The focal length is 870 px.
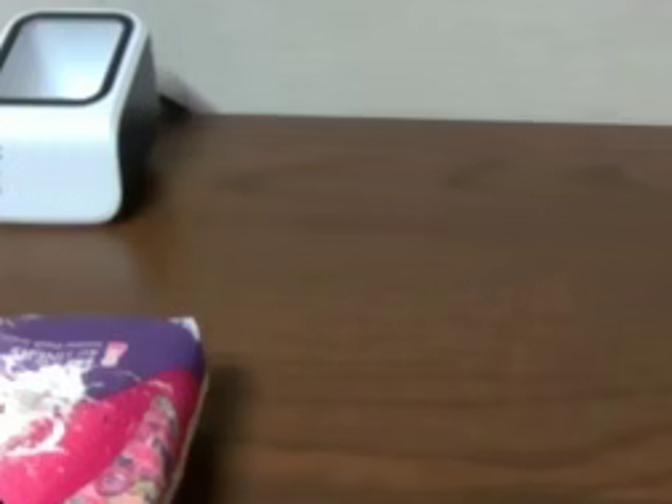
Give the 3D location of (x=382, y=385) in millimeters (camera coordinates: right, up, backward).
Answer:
(21, -57, -373)

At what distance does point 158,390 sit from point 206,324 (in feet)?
0.404

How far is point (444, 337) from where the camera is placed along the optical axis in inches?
15.68

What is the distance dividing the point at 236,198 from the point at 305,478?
23.1cm

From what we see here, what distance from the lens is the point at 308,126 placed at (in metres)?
0.610

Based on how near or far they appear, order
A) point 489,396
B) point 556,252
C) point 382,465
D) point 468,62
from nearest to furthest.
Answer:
point 382,465 → point 489,396 → point 556,252 → point 468,62

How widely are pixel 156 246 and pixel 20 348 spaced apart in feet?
0.550

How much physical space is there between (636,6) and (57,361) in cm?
43.1

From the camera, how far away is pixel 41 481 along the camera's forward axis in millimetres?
263

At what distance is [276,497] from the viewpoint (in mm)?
322

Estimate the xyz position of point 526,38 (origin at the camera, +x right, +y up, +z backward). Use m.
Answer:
(0.130, 0.144, -0.574)

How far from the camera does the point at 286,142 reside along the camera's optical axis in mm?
589

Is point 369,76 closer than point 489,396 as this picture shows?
No

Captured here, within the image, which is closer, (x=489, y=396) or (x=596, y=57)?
(x=489, y=396)

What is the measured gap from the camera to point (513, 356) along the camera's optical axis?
0.384m

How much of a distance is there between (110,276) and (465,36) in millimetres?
284

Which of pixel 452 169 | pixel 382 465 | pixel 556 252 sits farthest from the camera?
pixel 452 169

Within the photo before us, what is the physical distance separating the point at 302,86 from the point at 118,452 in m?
0.388

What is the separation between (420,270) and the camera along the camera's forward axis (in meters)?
0.449

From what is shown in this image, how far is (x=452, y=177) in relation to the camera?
0.538 metres

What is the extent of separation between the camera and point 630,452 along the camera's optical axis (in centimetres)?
32.9

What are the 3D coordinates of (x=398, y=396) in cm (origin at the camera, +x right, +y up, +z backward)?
(2.8, -6.1, -36.6)

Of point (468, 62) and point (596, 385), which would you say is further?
point (468, 62)
